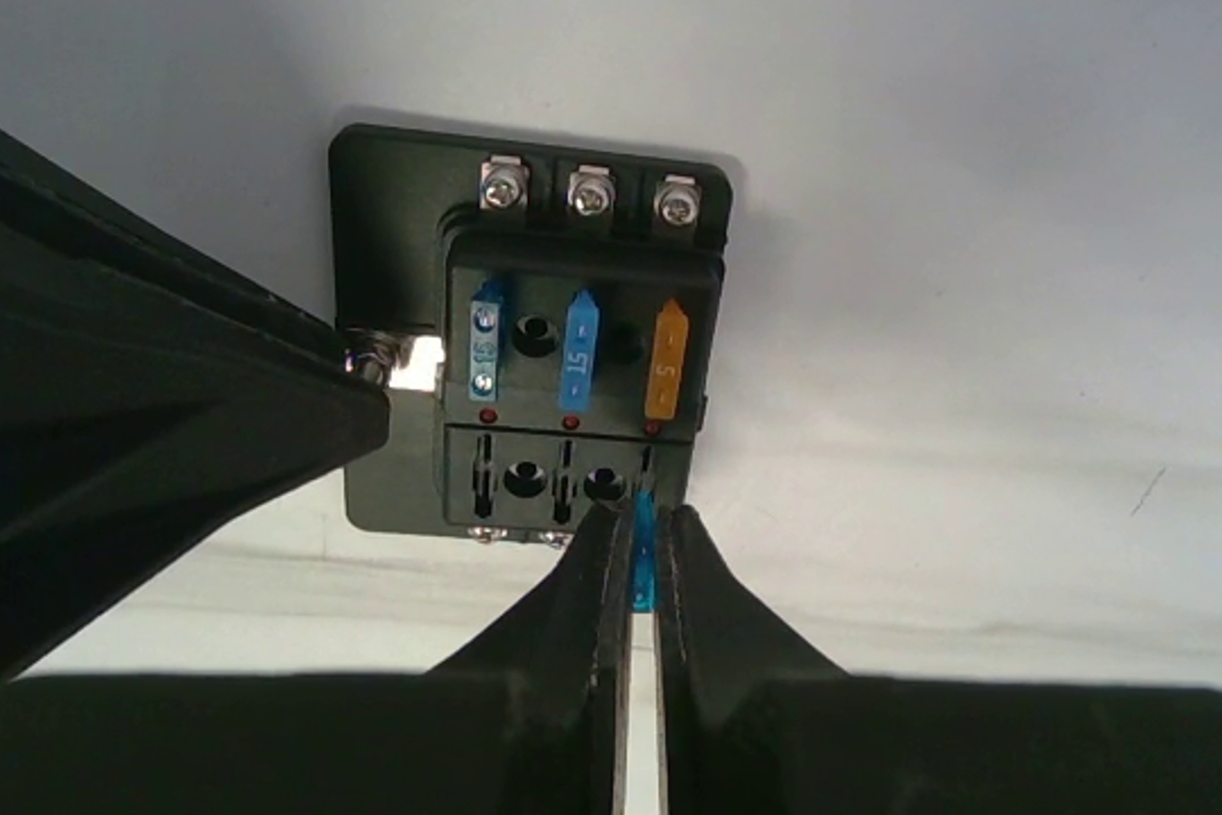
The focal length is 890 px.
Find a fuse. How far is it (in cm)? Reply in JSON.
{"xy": [670, 329], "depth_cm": 14.9}
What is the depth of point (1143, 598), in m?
0.225
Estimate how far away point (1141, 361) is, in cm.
18.9
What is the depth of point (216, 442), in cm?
13.5
